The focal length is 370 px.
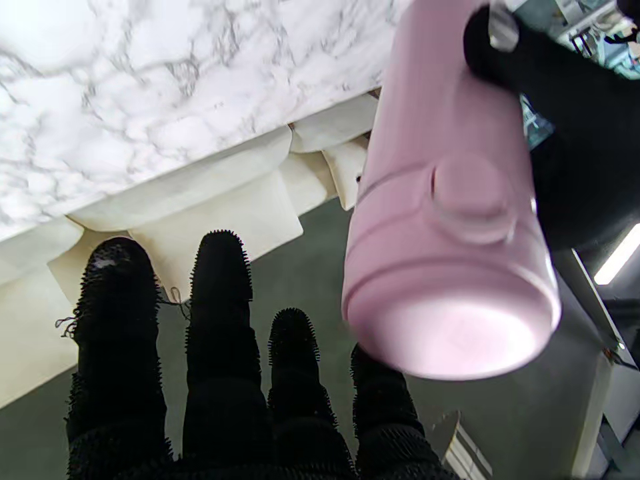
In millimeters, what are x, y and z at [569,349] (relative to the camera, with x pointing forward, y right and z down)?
(1115, 752, 329)

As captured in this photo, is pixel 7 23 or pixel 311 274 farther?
pixel 311 274

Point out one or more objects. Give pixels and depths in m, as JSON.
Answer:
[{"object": "thermos", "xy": [453, 267], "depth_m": 0.089}]

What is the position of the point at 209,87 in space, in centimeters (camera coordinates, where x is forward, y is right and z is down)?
(34.2, -10.5, -14.5)

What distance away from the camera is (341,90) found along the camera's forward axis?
0.594 m

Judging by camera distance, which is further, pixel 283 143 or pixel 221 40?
pixel 283 143

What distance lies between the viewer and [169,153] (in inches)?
16.94

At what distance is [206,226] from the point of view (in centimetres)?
66.2

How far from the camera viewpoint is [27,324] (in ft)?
1.564

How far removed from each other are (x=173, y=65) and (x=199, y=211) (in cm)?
40.5

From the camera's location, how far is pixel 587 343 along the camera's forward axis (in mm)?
1180

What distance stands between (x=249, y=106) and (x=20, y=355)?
444 millimetres

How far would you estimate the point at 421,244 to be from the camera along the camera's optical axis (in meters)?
0.091

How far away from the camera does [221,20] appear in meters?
0.262

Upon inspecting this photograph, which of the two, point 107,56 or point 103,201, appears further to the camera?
point 103,201

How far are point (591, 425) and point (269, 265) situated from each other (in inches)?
41.11

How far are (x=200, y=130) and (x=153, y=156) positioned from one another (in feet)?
0.201

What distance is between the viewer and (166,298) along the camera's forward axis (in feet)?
1.954
